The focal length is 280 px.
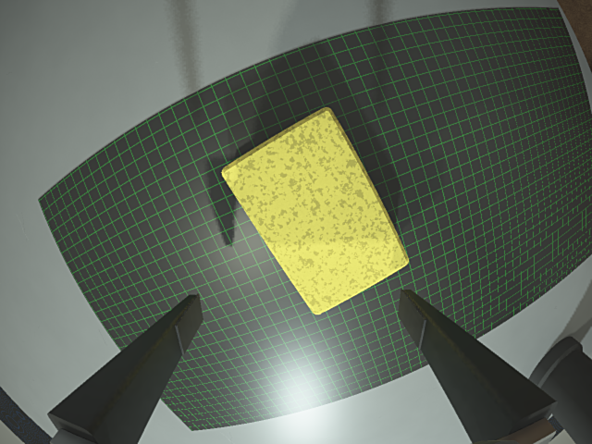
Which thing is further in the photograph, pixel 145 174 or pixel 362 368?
pixel 362 368

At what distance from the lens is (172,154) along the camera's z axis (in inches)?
5.81

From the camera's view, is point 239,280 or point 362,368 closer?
point 239,280

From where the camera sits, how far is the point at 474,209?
16.2 cm

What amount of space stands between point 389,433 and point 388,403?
55 millimetres

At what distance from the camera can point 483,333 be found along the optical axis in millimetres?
189

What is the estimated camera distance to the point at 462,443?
0.786 feet

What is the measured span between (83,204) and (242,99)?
4.94 inches

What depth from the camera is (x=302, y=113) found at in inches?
5.71

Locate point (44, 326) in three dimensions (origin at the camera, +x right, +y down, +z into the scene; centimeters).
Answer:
(-23.2, 9.6, 17.7)

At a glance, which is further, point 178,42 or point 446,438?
point 446,438

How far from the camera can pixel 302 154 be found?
0.410 ft

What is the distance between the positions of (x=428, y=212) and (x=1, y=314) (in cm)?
41.4

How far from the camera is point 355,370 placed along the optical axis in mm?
190

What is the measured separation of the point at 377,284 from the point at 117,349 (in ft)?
0.67

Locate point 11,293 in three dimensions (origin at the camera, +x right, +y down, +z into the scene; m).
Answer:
(-0.274, 0.069, 0.169)

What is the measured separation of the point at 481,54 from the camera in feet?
0.45
